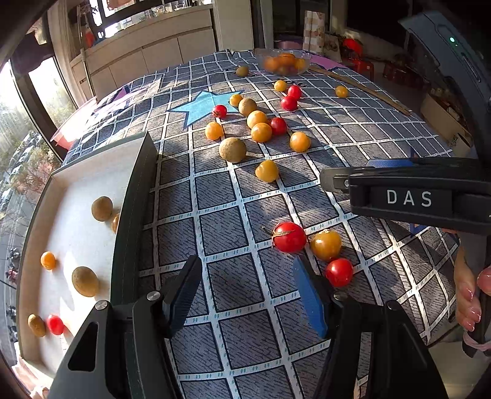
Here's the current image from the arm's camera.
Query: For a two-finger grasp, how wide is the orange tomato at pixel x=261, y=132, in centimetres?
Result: Somewhere near 2.2 cm.
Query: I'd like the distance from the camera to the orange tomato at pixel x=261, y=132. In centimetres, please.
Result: Roughly 19.0 cm.
